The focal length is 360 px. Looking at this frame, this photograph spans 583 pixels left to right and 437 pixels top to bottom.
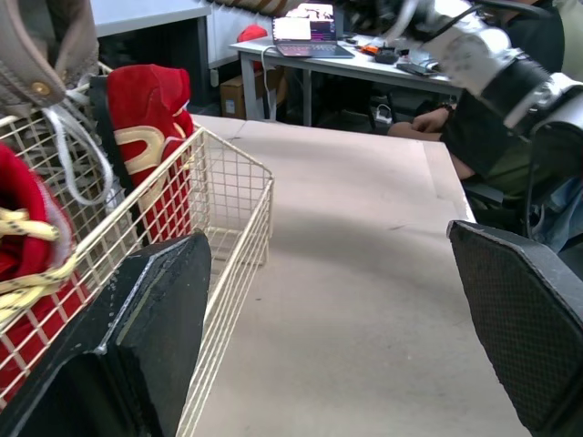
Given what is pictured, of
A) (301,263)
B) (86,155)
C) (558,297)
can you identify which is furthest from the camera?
(301,263)

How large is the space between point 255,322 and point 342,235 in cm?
16.4

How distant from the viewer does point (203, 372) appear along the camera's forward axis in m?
0.28

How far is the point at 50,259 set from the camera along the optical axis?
15.2 cm

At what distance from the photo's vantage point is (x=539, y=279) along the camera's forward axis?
65 millimetres

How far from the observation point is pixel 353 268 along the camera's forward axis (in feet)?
1.27

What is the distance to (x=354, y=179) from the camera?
552 millimetres

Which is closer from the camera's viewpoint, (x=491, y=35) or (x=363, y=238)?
(x=491, y=35)

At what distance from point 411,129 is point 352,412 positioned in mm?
883

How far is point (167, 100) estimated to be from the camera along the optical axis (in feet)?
0.86

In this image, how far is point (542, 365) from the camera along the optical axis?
6.4 centimetres

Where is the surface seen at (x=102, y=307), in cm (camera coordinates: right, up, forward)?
(-3.3, -1.6, 6.1)

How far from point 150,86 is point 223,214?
21.1 centimetres

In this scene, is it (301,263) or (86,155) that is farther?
(301,263)

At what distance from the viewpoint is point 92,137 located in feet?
0.86

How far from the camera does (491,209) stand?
0.88 m

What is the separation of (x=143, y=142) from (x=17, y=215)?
0.439 ft

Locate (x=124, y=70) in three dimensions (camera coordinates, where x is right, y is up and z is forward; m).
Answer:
(-0.124, 0.104, 0.258)

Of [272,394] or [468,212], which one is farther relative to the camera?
[468,212]

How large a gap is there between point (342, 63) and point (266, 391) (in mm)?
1245

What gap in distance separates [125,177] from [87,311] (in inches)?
9.71

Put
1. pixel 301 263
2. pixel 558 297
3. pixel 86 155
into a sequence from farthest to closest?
pixel 301 263 → pixel 86 155 → pixel 558 297

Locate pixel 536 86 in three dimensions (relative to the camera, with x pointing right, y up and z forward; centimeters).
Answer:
(21.0, 11.1, 30.7)
